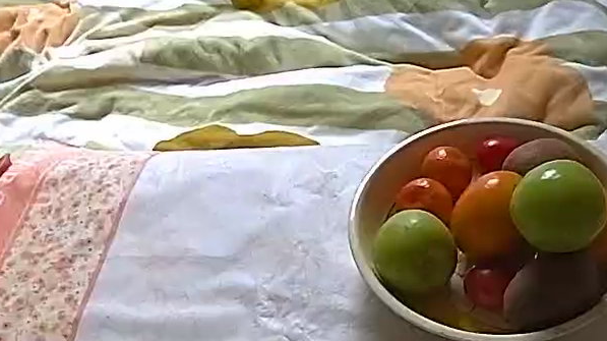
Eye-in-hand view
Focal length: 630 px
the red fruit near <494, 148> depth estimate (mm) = 465
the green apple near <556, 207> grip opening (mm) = 56
